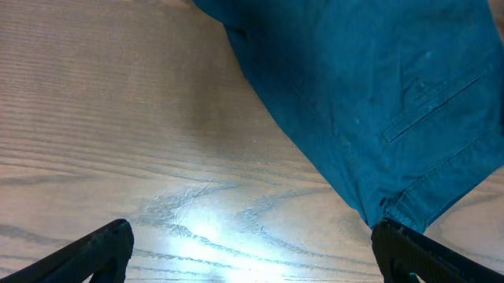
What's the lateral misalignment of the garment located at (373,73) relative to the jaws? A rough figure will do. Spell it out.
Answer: one hundred thirty-three millimetres right
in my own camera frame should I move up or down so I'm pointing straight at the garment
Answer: up
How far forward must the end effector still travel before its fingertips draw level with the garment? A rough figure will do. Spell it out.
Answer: two hundred sixteen millimetres
